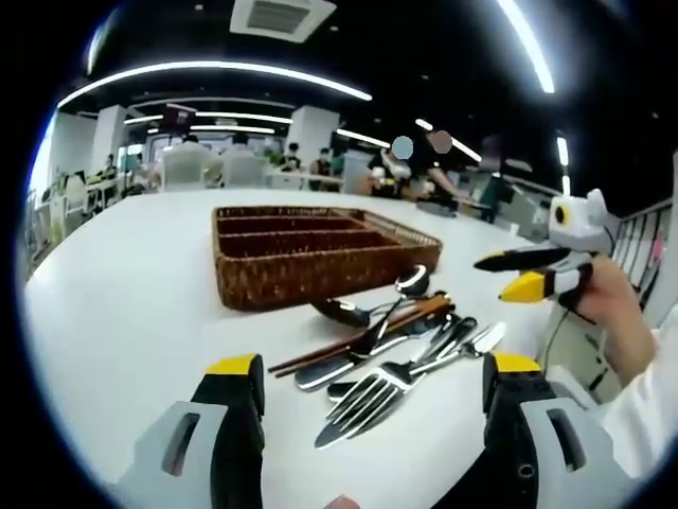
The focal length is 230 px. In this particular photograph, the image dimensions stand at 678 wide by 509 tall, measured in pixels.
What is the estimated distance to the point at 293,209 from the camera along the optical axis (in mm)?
427

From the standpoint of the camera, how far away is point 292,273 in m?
0.21

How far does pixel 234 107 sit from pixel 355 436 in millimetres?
4909

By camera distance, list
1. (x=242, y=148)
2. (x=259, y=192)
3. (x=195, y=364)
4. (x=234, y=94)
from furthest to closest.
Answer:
(x=234, y=94) > (x=242, y=148) > (x=259, y=192) > (x=195, y=364)

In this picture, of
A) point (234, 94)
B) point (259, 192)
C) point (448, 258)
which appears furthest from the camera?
point (234, 94)

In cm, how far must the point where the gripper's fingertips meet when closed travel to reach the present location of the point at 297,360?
5.6

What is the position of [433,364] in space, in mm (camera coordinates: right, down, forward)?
(58, 85, 167)

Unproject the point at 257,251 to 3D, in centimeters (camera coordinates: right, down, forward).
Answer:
(-13.1, -1.2, 25.8)

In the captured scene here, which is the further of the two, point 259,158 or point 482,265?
point 259,158

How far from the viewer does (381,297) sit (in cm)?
26.4

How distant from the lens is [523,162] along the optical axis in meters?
3.17

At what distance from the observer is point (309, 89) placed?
3.00 m

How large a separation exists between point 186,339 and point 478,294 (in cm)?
37.6

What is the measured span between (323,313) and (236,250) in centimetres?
14.5

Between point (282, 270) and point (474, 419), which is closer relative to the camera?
point (474, 419)

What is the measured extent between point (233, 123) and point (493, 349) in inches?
192.38

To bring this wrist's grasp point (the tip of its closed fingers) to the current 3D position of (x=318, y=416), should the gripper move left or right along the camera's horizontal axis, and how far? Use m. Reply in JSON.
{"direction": "left", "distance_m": 0.025}

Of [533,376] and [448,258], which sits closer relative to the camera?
[533,376]

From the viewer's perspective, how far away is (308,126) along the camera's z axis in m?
3.35

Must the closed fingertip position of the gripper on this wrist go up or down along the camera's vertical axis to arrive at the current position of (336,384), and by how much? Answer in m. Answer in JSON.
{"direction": "down", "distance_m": 0.031}

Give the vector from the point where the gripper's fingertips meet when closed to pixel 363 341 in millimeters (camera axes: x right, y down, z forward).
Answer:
(3, 16, 54)

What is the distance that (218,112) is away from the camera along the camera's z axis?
9.601 ft

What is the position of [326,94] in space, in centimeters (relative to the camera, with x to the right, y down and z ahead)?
(-65.7, -296.7, 315.9)

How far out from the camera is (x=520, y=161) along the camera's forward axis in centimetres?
320.2

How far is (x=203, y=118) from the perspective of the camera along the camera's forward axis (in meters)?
2.83

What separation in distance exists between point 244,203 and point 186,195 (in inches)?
12.36
